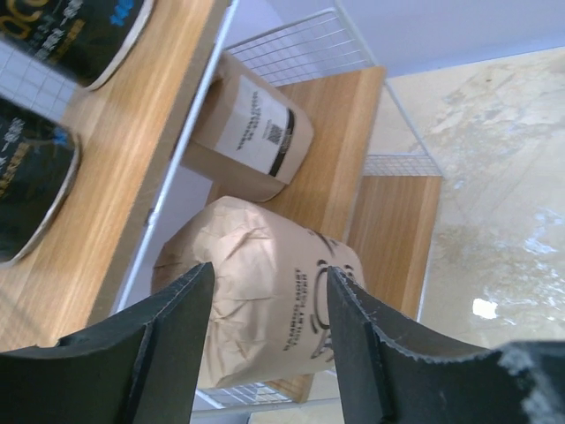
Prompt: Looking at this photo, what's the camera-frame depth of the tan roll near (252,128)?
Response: about 266mm

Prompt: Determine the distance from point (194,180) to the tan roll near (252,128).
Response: about 182mm

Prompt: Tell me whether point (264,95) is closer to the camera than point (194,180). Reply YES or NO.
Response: YES

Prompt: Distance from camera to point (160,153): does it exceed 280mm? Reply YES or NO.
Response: NO

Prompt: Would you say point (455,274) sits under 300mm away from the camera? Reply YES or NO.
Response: NO

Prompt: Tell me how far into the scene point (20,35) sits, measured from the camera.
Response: about 209mm

